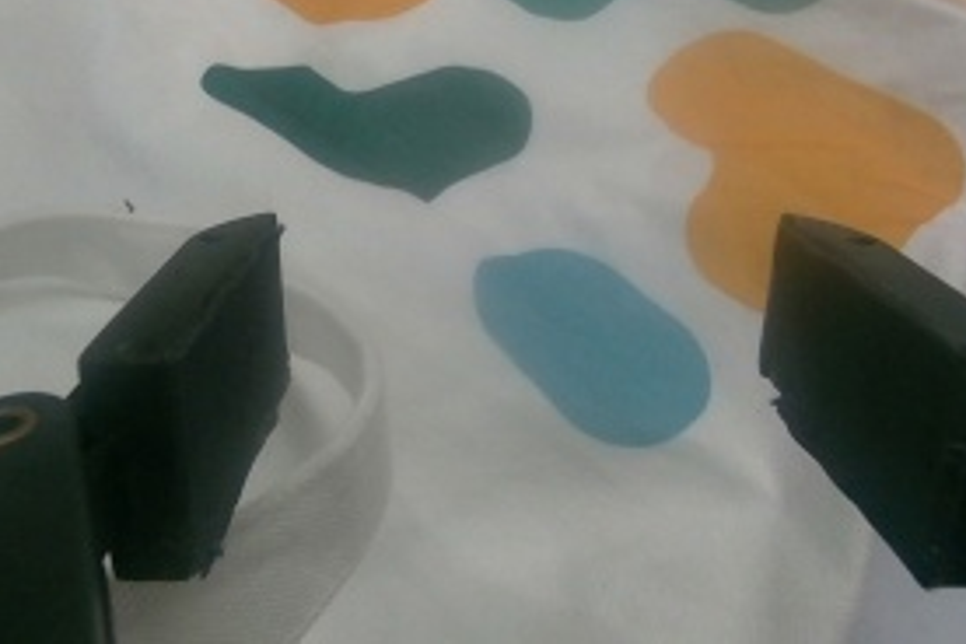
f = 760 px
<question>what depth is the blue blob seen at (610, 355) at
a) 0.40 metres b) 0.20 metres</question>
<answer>b)</answer>
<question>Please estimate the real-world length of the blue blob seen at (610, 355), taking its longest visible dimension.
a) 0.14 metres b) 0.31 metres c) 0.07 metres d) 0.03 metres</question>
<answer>c)</answer>
